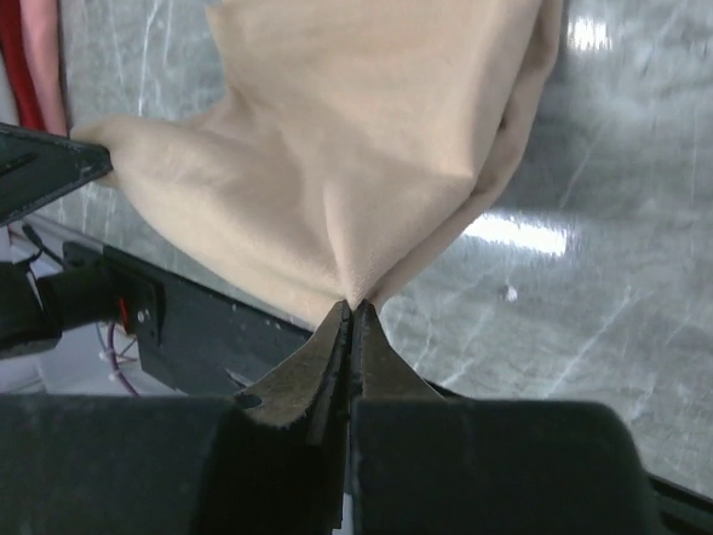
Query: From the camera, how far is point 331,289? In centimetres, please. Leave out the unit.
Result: 16.7
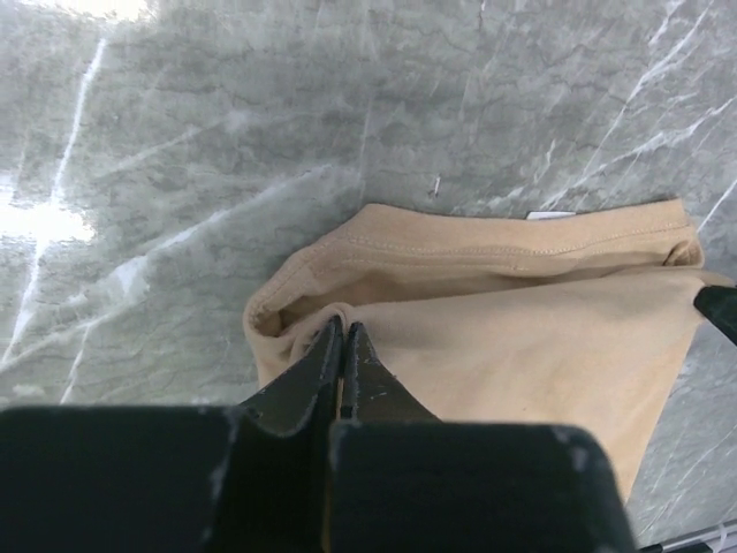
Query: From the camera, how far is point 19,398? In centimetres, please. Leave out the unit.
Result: 16.0
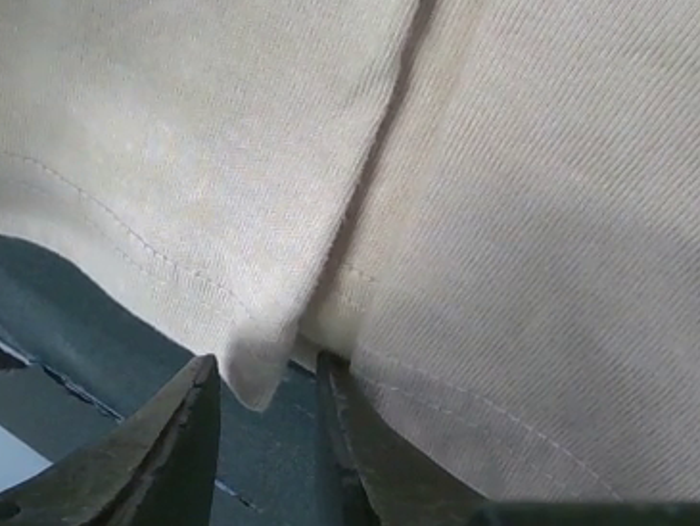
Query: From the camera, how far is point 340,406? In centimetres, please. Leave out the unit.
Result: 11.5
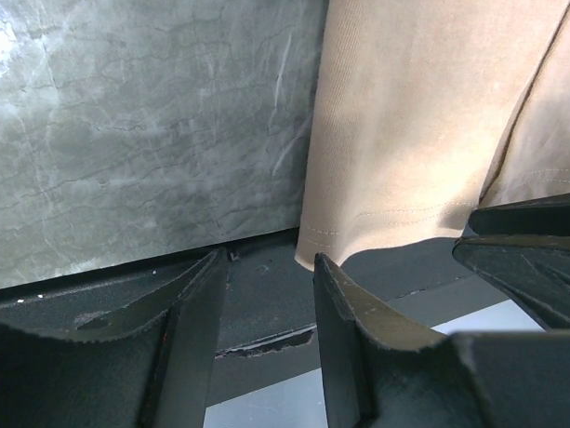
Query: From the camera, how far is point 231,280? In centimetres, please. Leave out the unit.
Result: 16.4
